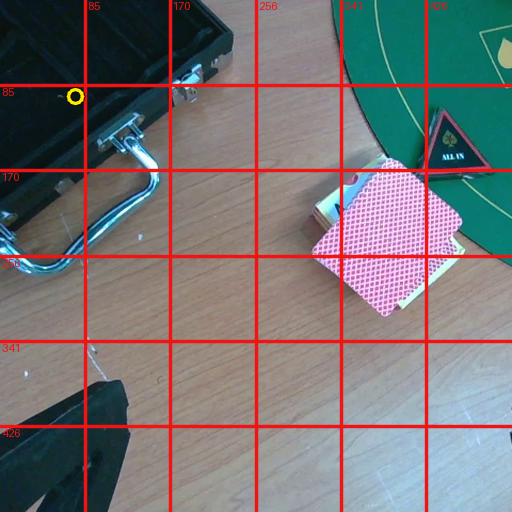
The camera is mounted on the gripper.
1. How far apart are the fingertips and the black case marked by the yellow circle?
Close to 27.0 centimetres.
